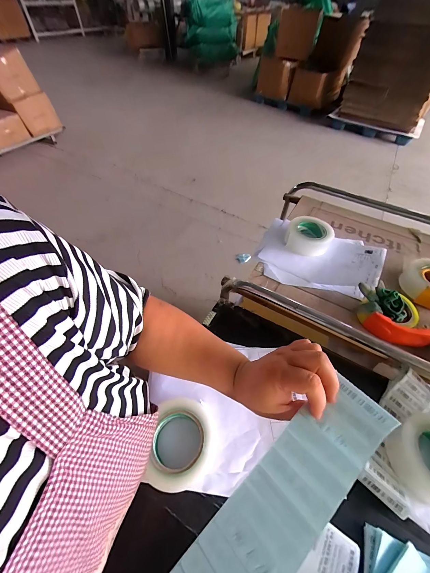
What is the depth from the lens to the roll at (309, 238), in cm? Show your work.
Edge pixels: (284, 237), (334, 237)
Actual size across the line of sight ≈ 14.6 cm
Apparent size = 334 - 284 = 50 px
Focal length ≈ 230 px
Distance = focal length × actual size / apparent size = 230 × 14.6 / 50 = 67.2 cm
